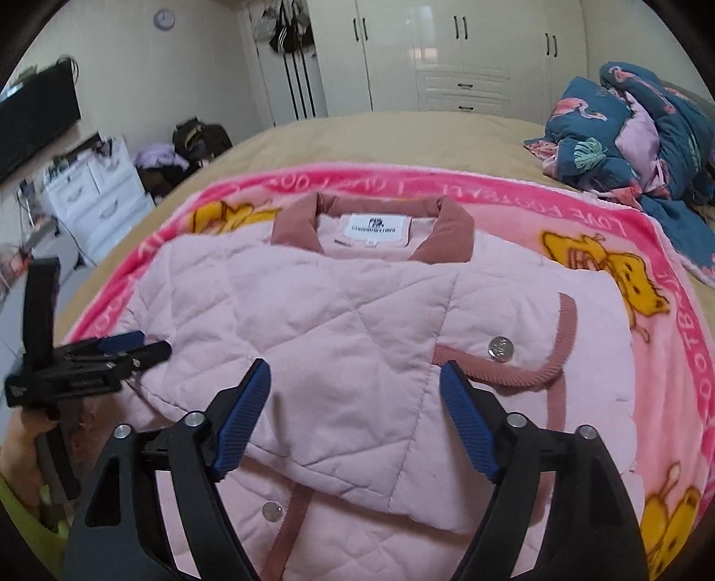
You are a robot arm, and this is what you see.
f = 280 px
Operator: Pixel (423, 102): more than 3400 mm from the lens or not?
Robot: No.
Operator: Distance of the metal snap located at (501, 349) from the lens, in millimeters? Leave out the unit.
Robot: 142
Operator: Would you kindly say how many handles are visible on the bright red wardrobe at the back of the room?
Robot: The wardrobe at the back is white, not red, and several dark handles are visible on it.
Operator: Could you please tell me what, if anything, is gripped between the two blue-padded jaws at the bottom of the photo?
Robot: Nothing, the jaws are open
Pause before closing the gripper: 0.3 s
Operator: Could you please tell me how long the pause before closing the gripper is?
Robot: 0.3 s
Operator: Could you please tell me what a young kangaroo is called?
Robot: A joey
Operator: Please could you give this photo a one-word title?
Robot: Jacket
